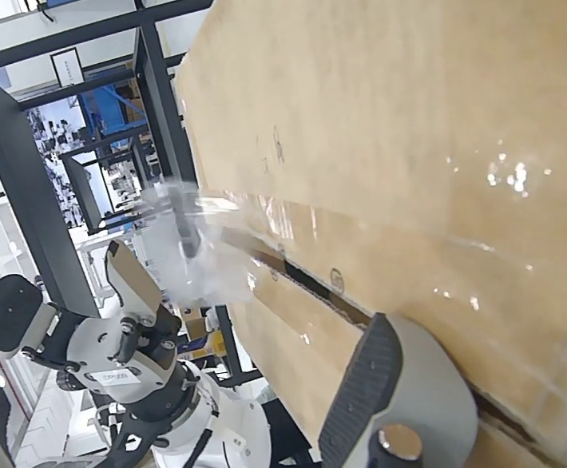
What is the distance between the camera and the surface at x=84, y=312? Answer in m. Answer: Roughly 0.804 m
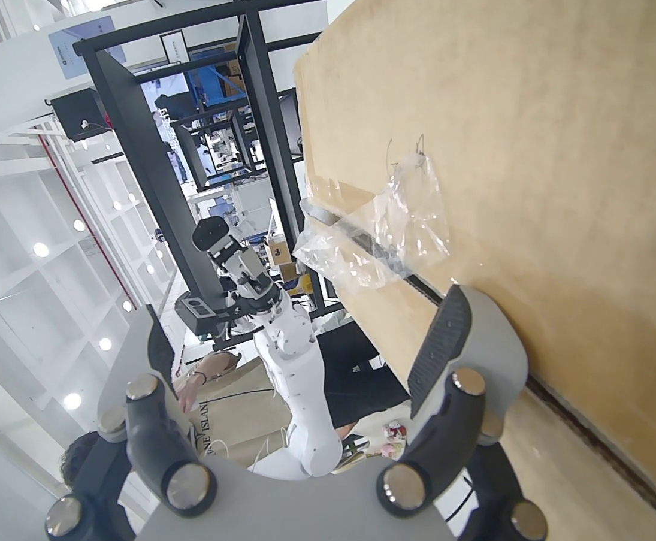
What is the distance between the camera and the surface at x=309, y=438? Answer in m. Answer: Roughly 0.515 m
